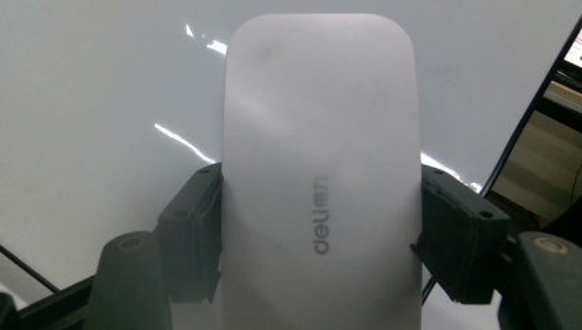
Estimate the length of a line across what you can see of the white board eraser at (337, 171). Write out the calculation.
True size ≈ 5.8 cm
Edge pixels: (223, 171), (419, 171)
Apparent size = 419 - 223 = 196 px
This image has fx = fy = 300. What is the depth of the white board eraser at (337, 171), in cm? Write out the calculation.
Depth = focal length × true size / apparent size = 300 × 5.8 / 196 = 8.9 cm
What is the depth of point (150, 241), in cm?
6.4
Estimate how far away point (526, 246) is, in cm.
6.1
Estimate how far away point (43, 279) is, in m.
0.158
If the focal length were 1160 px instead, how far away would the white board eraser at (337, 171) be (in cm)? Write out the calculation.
Depth = focal length × true size / apparent size = 1160 × 5.8 / 196 = 34.3 cm
